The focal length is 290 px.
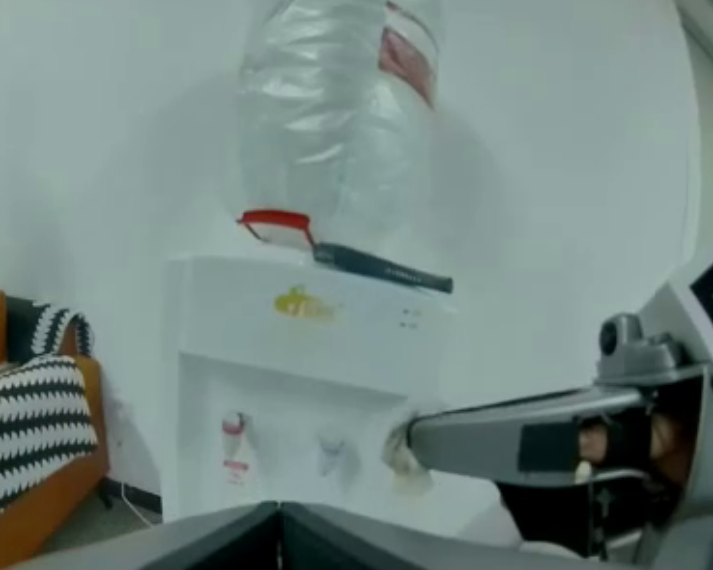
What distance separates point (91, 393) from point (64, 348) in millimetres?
131

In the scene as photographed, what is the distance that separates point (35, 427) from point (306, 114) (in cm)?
66.2

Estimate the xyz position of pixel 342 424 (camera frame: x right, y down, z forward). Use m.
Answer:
(-0.011, 0.159, 0.312)

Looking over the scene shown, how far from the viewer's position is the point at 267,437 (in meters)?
0.305

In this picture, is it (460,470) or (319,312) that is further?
(319,312)

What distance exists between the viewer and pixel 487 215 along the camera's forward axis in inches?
24.48

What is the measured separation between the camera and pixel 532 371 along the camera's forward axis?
0.667 meters

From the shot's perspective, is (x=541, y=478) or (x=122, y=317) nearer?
(x=541, y=478)

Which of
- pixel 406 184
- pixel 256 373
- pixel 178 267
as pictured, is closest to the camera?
pixel 178 267

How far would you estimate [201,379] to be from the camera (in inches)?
10.81

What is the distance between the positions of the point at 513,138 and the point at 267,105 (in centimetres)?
55.0

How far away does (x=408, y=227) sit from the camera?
23.65 inches

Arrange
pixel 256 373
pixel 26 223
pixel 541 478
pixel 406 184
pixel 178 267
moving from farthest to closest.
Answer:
pixel 26 223 > pixel 406 184 > pixel 256 373 > pixel 178 267 > pixel 541 478

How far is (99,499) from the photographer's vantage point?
51.3 centimetres

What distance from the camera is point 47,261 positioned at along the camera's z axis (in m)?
0.494

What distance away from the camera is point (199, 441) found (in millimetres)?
286

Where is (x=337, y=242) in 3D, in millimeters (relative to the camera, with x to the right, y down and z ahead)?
(-21, -48, 334)

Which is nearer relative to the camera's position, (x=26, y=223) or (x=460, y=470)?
(x=460, y=470)

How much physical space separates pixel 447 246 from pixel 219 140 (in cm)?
50.1

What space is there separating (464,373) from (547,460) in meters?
0.591

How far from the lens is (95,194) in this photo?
51.0cm

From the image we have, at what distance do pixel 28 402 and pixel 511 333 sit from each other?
3.291 feet

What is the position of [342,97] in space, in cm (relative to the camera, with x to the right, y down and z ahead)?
(-0.6, -19.5, 29.5)
